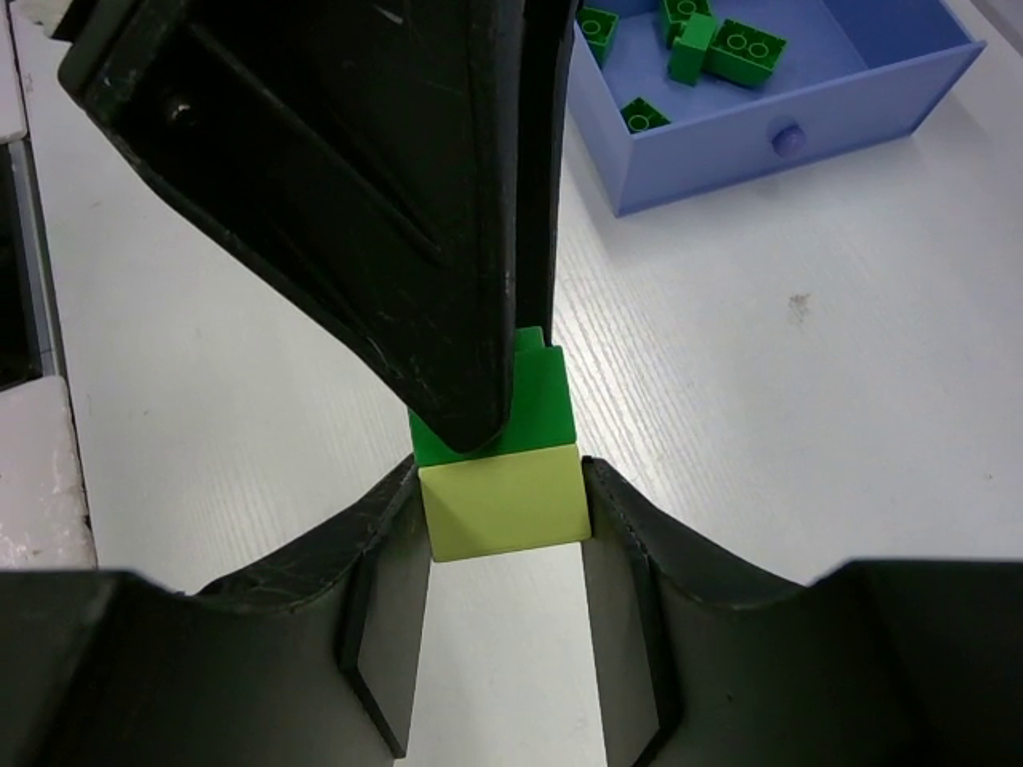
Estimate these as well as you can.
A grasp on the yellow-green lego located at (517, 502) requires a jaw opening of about 19 millimetres.
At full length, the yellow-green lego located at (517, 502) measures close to 31 millimetres.
